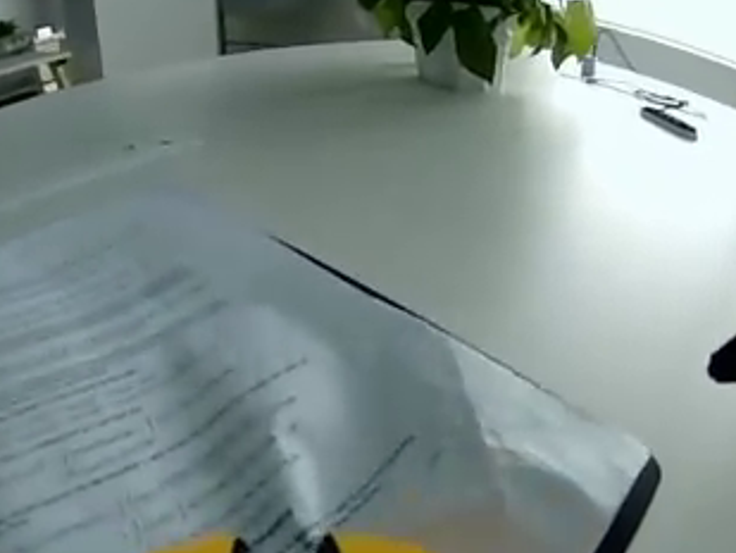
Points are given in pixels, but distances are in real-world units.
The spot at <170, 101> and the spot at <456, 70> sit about 38.9cm from each other.
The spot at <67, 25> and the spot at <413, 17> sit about 271.9cm from each other.
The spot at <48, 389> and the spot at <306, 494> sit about 10.2cm from each other.
